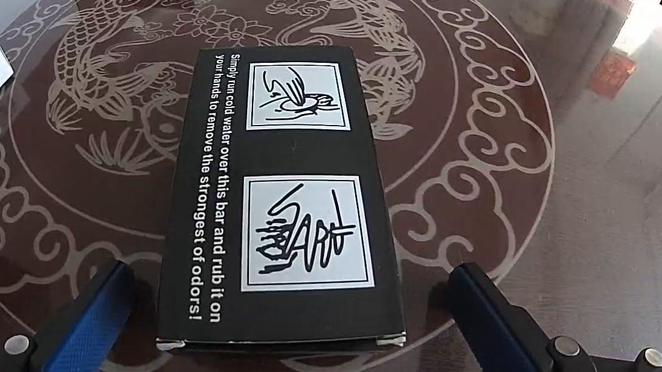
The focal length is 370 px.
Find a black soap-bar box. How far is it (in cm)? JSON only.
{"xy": [279, 203], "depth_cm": 9.4}
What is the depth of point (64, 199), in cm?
13.3
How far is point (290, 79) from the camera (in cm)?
12.2
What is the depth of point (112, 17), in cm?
21.2
